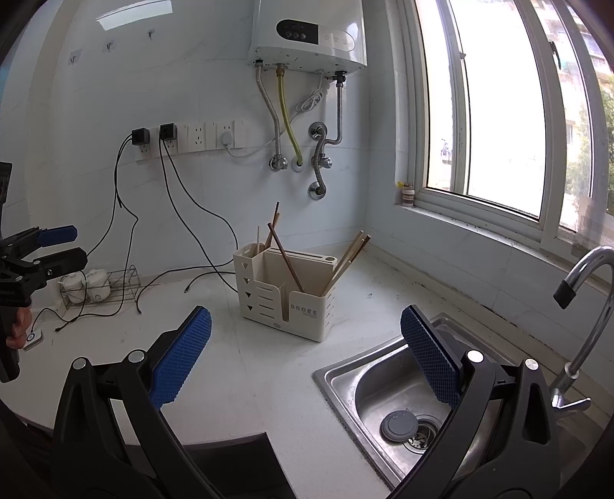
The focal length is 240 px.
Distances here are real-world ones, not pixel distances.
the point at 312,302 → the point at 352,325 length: 151mm.
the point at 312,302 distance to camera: 438mm.
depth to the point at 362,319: 543mm.
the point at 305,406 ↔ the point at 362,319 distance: 275mm.
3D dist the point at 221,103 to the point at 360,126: 499mm.
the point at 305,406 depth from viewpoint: 321mm.
